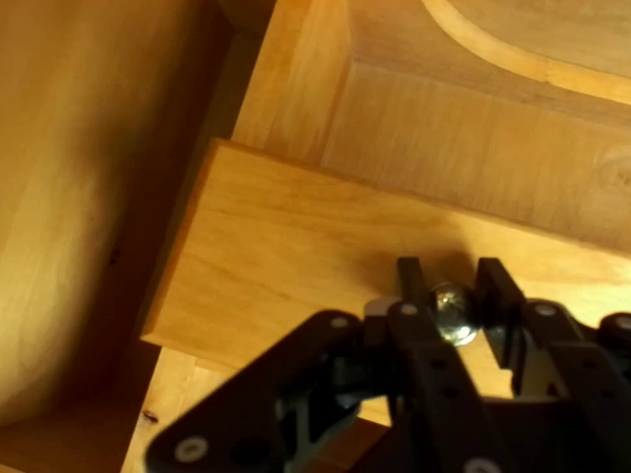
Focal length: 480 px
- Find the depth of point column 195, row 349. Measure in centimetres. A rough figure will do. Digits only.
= 18
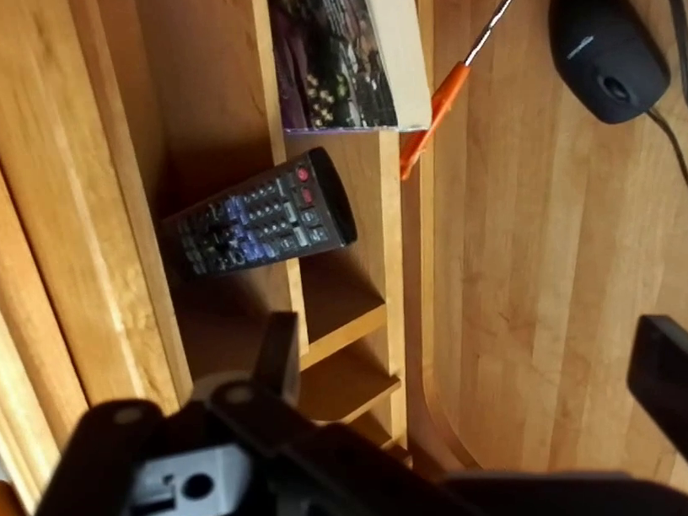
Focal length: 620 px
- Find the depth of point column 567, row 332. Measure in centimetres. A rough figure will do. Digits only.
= 56
